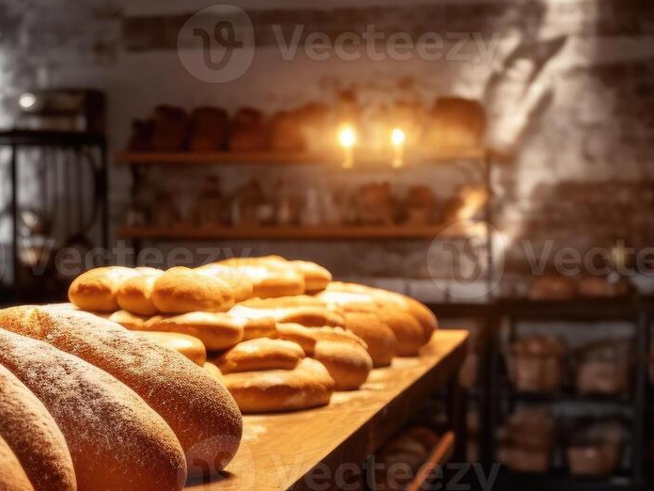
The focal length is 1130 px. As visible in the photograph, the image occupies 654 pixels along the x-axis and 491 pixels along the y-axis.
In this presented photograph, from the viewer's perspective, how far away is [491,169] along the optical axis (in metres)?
6.69

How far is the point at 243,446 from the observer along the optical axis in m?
1.78

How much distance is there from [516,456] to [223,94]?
9.34 ft

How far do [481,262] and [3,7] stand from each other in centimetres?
351

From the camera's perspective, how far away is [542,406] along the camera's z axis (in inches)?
252

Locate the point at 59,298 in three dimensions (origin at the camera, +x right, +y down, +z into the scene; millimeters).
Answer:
(-1624, 322, 6775)

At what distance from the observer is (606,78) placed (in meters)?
6.53

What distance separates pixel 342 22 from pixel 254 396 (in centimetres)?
516

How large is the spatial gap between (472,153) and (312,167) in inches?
44.3

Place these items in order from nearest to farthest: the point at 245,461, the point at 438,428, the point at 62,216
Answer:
the point at 245,461, the point at 438,428, the point at 62,216

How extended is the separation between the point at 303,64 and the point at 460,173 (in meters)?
1.19

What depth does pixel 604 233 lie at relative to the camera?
6.55 meters

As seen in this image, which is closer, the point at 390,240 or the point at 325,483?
the point at 325,483

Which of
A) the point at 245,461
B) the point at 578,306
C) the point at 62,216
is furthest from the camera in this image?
the point at 62,216

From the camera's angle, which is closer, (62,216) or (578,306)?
(578,306)

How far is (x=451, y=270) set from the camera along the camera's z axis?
6703mm

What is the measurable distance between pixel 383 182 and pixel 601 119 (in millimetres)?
1297

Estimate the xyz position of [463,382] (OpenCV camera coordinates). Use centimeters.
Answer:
(75, 76, 623)

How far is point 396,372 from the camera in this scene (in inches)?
107

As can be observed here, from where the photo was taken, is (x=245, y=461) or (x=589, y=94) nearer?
(x=245, y=461)

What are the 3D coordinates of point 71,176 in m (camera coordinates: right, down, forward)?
(-1.65, -0.45, 7.25)

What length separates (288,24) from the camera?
6991 mm

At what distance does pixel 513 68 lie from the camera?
6.67 meters
